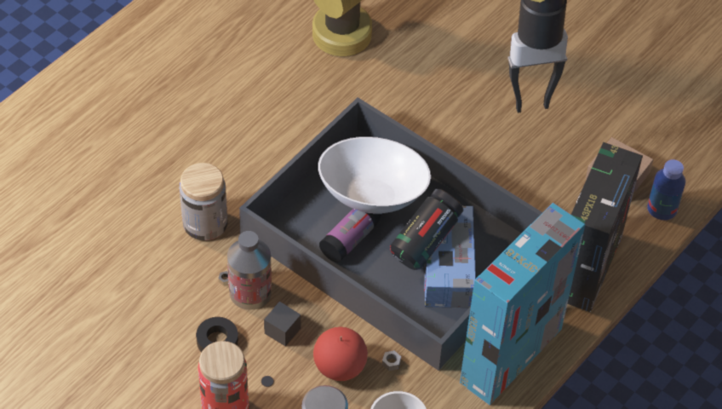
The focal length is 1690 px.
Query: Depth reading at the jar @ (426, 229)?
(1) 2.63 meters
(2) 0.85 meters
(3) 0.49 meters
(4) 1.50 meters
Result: (1) 2.63 meters
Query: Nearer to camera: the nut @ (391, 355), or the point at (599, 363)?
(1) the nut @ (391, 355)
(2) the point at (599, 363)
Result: (1) the nut @ (391, 355)
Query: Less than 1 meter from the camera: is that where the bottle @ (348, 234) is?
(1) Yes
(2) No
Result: (2) No
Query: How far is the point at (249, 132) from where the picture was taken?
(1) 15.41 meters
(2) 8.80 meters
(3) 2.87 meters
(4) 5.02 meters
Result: (3) 2.87 meters
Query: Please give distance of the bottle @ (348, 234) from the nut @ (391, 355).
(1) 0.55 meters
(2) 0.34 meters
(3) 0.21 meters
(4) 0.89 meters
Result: (3) 0.21 meters
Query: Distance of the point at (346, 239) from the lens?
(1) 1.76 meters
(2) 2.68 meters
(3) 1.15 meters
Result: (2) 2.68 meters
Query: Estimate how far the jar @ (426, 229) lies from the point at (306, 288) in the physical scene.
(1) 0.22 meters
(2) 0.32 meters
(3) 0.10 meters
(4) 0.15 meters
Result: (1) 0.22 meters
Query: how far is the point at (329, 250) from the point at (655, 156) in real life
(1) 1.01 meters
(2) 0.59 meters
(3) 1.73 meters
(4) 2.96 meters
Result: (2) 0.59 meters
